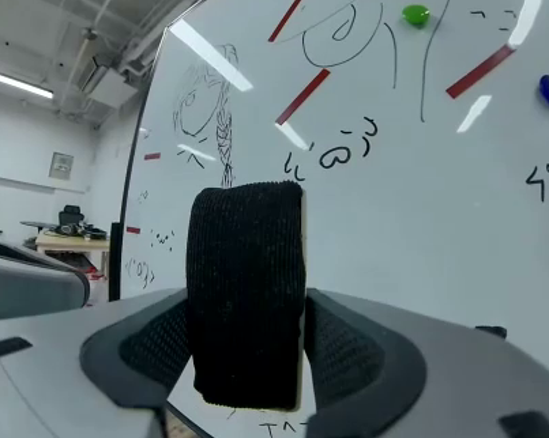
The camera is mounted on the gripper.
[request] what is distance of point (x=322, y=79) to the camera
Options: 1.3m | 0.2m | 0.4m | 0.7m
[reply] 0.2m
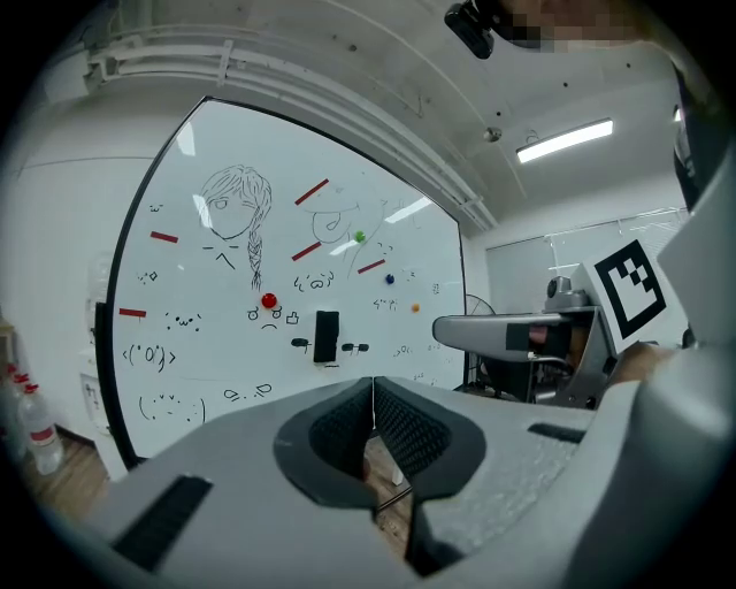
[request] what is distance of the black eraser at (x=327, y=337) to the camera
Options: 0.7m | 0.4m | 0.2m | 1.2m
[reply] 0.4m
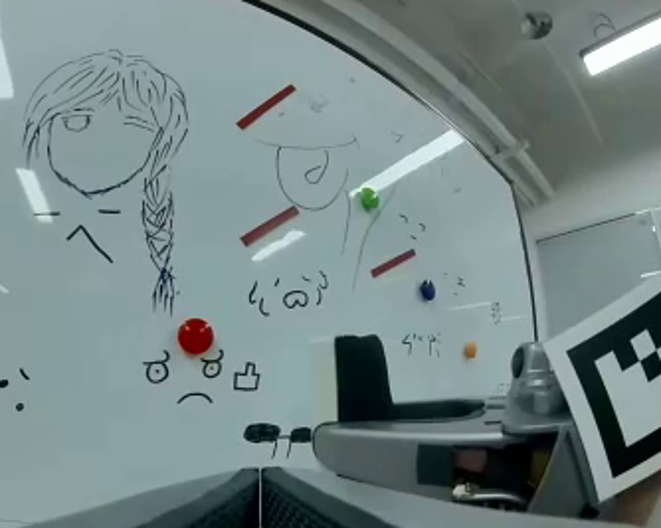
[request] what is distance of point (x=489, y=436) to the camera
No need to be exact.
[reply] 0.1m
